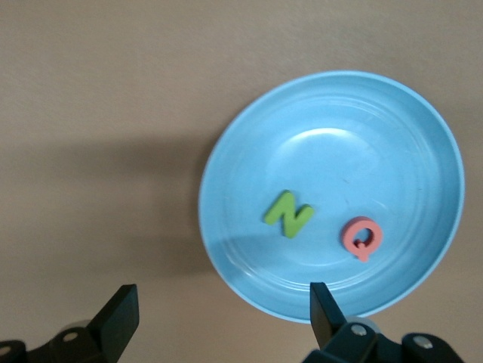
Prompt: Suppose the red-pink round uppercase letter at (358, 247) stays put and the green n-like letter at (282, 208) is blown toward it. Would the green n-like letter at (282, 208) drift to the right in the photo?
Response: yes

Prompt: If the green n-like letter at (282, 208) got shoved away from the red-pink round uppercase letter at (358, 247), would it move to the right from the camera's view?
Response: no

